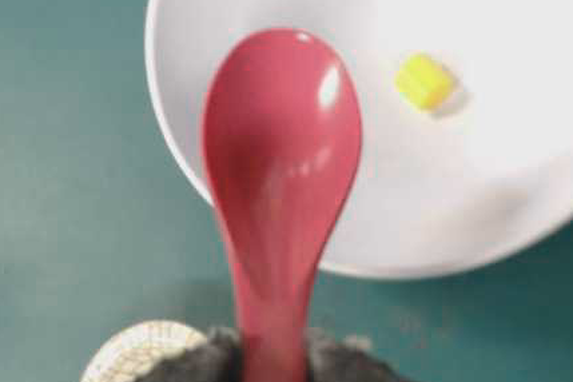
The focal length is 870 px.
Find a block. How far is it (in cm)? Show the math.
Position in the image: (422, 83)
Edges: (404, 63), (443, 101)
Apparent size = √((443 − 404)² + (101 − 63)²) = 54 px
True size ≈ 1.8 cm
Depth = focal length × true size ÷ apparent size = 870 × 1.8 ÷ 54 = 29.0 cm
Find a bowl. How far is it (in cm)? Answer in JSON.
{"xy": [558, 159], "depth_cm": 25.8}
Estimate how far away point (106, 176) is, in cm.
32.6
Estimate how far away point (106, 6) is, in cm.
33.6
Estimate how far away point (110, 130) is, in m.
0.329
